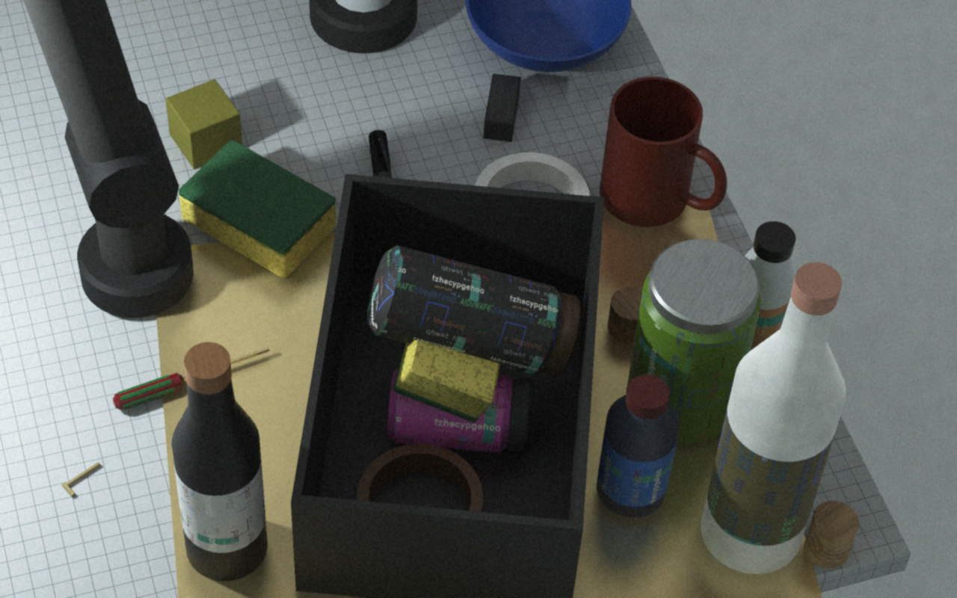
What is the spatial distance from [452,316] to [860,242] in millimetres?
1396

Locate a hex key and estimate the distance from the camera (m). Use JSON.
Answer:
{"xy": [78, 478], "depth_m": 1.574}

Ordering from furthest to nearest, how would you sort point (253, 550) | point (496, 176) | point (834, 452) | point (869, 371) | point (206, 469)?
point (869, 371), point (496, 176), point (834, 452), point (253, 550), point (206, 469)

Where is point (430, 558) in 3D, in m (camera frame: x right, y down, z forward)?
(-0.034, 0.182, 1.470)

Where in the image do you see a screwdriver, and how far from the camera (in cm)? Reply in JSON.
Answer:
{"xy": [161, 386], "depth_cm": 161.4}

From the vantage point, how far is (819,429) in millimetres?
1405

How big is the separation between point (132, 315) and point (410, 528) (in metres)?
0.348

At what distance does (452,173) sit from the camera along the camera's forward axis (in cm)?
178.1

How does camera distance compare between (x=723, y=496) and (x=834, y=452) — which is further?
(x=834, y=452)

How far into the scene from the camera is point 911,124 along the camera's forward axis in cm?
294.7

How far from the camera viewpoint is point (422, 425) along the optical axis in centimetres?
156.1

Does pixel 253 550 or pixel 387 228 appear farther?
pixel 387 228

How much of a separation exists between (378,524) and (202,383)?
17.1 centimetres

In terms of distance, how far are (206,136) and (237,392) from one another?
244 millimetres

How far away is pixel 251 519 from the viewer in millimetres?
1478

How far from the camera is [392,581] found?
1.500 m

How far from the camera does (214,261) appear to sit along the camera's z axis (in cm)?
170.8

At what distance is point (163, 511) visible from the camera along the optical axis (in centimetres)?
156.2

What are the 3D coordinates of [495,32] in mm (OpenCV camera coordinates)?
(15, -238, 1874)
